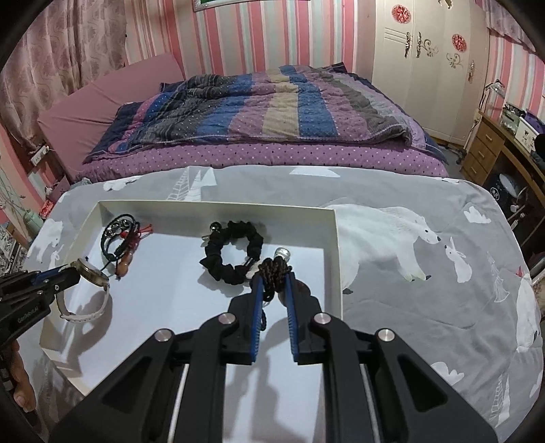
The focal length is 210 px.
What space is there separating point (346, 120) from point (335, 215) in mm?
879

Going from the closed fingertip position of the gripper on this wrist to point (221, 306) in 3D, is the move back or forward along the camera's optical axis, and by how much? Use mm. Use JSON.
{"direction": "forward", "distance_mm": 51}

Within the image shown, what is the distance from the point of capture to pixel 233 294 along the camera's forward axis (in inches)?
7.40

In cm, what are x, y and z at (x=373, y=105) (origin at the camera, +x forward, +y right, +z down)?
(104.0, 62.2, -72.7)

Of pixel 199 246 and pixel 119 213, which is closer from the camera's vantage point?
pixel 199 246

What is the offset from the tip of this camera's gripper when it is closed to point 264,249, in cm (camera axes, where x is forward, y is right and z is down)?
(8.8, -1.0, -1.0)

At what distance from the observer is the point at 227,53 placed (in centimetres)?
189.3

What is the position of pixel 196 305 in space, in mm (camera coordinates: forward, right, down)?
(181, -74, 78)

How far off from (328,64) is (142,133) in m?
2.232

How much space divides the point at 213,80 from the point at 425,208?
64.55 inches

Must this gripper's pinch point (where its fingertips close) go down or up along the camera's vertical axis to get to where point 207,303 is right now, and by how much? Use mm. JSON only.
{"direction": "down", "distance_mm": 39}

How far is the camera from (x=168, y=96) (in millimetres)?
1237

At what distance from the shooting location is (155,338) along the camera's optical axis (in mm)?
56

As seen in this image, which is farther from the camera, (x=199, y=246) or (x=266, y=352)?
(x=199, y=246)

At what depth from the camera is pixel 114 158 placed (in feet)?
3.053

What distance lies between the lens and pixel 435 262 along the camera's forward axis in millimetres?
190

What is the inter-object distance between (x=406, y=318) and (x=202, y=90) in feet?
5.567

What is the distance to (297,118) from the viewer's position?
0.894 m

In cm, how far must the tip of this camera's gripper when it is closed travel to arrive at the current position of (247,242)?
9.8

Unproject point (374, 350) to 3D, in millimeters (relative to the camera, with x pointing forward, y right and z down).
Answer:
(56, 35, 43)

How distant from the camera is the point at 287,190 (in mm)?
272

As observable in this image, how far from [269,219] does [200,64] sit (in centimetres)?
284.9

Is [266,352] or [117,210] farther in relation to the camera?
[117,210]

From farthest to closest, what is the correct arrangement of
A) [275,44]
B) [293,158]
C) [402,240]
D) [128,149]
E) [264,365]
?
1. [275,44]
2. [128,149]
3. [293,158]
4. [402,240]
5. [264,365]

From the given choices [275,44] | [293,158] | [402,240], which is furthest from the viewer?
[275,44]

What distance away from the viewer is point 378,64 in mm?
1394
